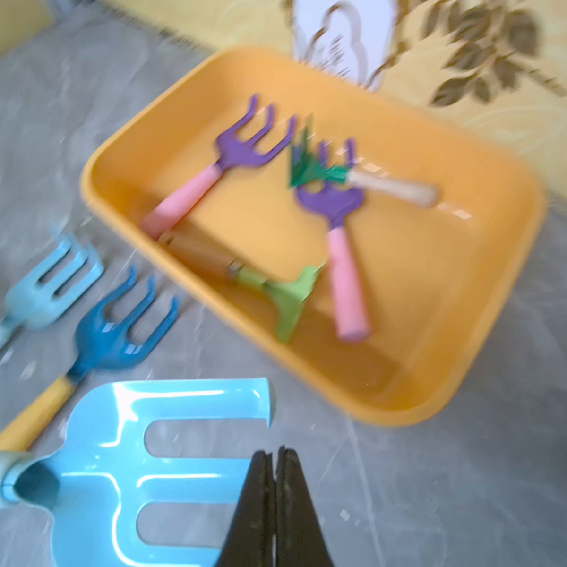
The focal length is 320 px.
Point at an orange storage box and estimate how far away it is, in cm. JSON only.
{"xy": [439, 261], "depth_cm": 31.2}
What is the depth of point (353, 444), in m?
0.256
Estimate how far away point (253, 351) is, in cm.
29.4
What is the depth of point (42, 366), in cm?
30.2
